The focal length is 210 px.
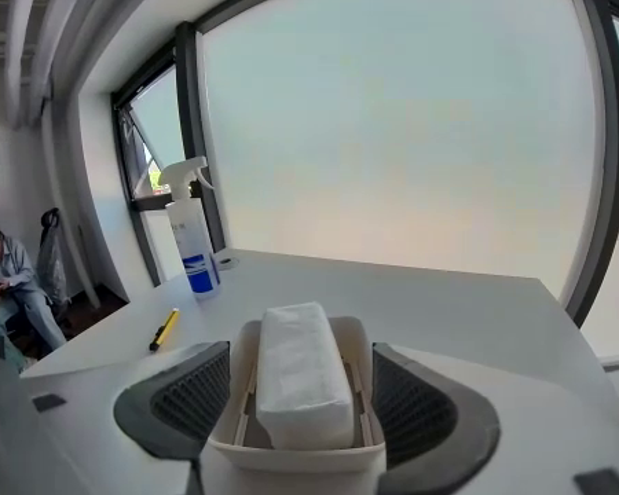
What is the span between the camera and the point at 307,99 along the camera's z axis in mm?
666

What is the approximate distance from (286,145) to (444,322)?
766 millimetres

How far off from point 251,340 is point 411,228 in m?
0.677

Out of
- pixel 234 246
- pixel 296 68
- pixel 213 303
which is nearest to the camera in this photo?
pixel 213 303

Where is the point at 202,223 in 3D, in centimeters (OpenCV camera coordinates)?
(-18.4, -4.2, 33.2)

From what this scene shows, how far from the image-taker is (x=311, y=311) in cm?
17.3

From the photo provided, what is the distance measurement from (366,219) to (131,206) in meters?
1.683

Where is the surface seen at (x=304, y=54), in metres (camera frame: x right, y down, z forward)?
(-0.007, -0.704, 0.599)

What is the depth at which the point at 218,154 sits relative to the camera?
2.974ft

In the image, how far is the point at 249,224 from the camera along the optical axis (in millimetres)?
991

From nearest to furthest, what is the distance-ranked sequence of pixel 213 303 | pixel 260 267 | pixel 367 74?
pixel 213 303 → pixel 260 267 → pixel 367 74

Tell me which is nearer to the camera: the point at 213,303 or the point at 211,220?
the point at 213,303

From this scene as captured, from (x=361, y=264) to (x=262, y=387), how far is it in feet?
1.226

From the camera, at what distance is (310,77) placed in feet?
2.068

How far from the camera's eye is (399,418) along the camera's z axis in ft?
0.205

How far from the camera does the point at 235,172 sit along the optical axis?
35.61 inches

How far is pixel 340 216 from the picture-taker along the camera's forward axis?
0.790 meters

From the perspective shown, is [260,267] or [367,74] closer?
[260,267]

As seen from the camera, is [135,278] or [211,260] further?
[135,278]

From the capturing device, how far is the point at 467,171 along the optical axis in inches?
22.20

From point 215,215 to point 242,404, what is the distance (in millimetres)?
973

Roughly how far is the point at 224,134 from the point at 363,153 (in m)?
0.635

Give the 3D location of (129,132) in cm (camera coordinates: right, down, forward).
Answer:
(-134.7, -88.1, 114.4)
